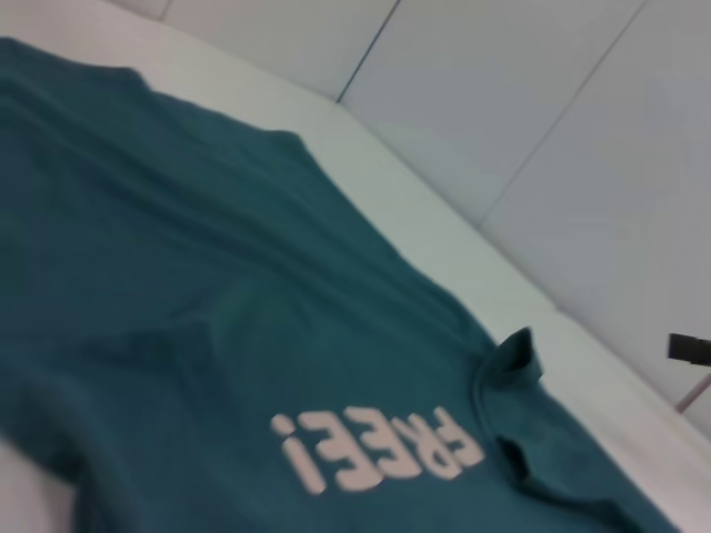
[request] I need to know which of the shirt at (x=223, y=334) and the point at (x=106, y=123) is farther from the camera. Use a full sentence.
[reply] When the shirt at (x=223, y=334) and the point at (x=106, y=123) are compared by camera distance, the farther is the point at (x=106, y=123).
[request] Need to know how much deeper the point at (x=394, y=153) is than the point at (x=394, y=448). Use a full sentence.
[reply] How much farther the point at (x=394, y=153) is than the point at (x=394, y=448) from the camera: 779 mm.
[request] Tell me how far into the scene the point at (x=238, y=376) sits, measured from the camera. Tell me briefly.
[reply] The point at (x=238, y=376) is at a depth of 378 mm.
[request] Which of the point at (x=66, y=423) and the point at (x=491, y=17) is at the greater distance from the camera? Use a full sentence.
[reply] Of the point at (x=66, y=423) and the point at (x=491, y=17), the more distant from the viewpoint is the point at (x=491, y=17).
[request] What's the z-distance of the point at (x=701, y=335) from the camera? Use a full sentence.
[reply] Looking through the camera, the point at (x=701, y=335) is about 860 mm away.
